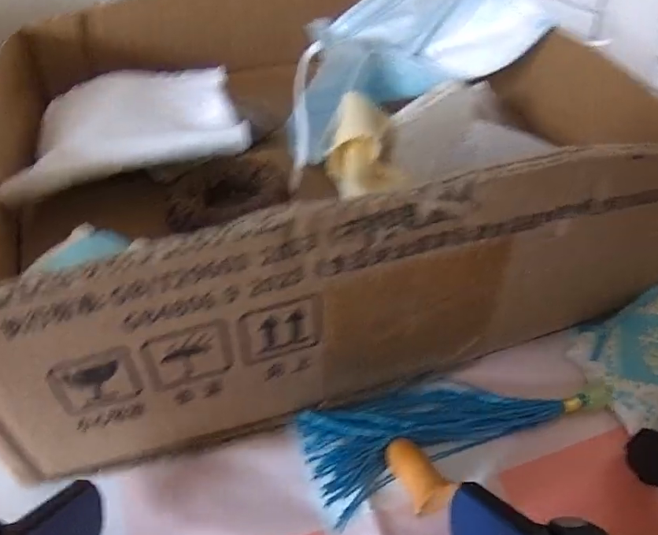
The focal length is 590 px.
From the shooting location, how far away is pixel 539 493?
162 millimetres

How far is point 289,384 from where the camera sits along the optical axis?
0.163 meters

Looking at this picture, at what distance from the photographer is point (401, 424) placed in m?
0.174

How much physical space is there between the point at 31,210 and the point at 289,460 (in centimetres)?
15.3

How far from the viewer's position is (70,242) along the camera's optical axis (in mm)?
156

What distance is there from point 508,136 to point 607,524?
0.439 ft

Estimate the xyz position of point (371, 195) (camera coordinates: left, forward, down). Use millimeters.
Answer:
(-10, 134, -16)

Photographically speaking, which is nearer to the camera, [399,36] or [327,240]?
[327,240]

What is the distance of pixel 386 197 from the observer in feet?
0.438

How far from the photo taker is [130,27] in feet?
1.010

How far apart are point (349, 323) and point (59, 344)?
7.4 cm

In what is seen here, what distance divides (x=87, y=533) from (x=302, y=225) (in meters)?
0.086

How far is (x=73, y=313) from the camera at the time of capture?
118 millimetres

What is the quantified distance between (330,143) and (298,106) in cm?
2.0

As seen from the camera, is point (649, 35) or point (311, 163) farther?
point (649, 35)

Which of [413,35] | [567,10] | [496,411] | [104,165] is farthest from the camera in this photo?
[567,10]

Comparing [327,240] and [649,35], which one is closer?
[327,240]

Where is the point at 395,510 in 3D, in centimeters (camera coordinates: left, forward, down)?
(-2.0, 15.7, 6.8)

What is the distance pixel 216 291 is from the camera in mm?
131

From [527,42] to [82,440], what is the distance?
0.796 ft

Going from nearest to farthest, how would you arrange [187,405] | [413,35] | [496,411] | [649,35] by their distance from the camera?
[187,405]
[496,411]
[413,35]
[649,35]

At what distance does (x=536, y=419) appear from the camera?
7.04 inches

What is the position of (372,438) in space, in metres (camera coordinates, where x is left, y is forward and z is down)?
(-0.014, 0.171, 0.051)
